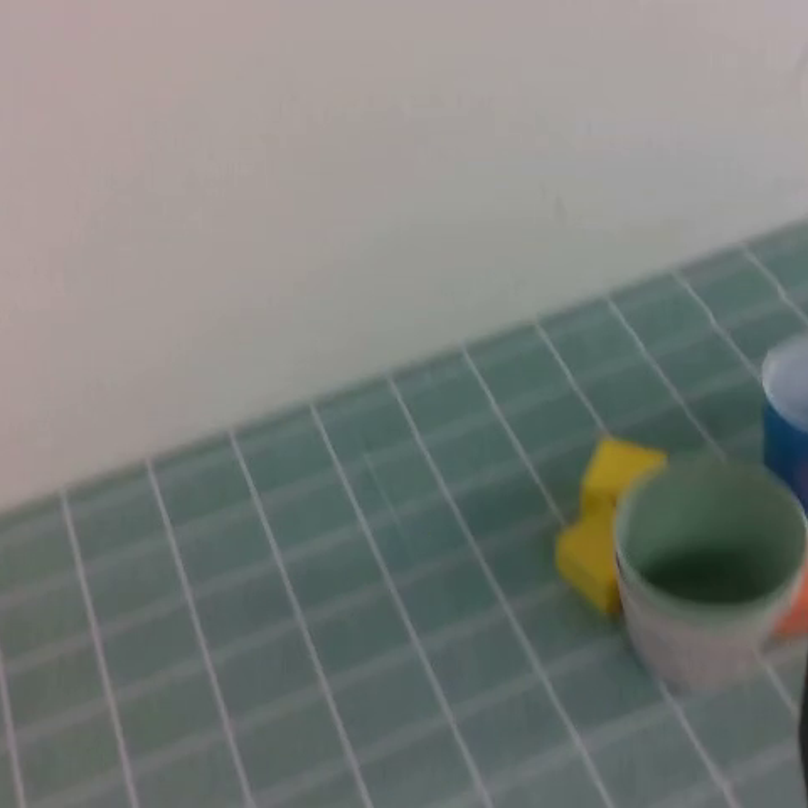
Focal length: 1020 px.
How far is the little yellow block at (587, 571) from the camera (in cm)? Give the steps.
True span ≈ 4.2 cm
Opposite edges: (582, 520), (590, 602)
Span in the image = sqrt((590 - 582)^2 + (602 - 520)^2) = 82 px
Depth = focal length * true span / span in the image = 1020 * 4.2 / 82 = 52.2 cm
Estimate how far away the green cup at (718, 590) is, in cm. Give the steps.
True span ≈ 10.1 cm
Opposite edges: (699, 458), (731, 674)
Span in the image = sqrt((731 - 699)^2 + (674 - 458)^2) = 218 px
Depth = focal length * true span / span in the image = 1020 * 10.1 / 218 = 47.3 cm
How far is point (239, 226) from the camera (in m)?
0.521
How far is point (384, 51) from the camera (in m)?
0.481
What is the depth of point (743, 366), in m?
0.628
